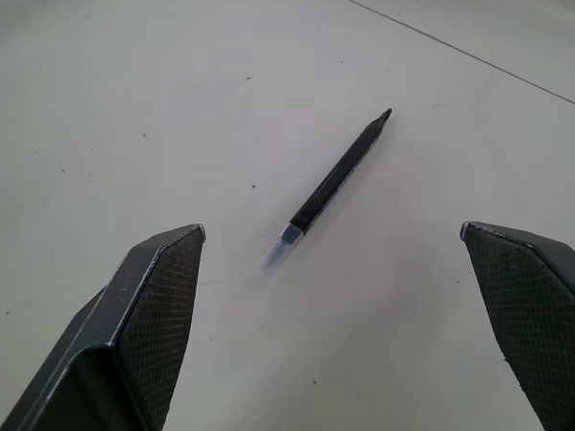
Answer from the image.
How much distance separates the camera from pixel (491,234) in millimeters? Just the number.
90
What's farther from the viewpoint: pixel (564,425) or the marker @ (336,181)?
marker @ (336,181)
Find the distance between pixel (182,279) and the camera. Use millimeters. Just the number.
84
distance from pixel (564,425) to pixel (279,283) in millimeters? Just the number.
126
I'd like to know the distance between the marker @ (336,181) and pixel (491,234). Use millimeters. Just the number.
125
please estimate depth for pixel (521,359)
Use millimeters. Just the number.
78
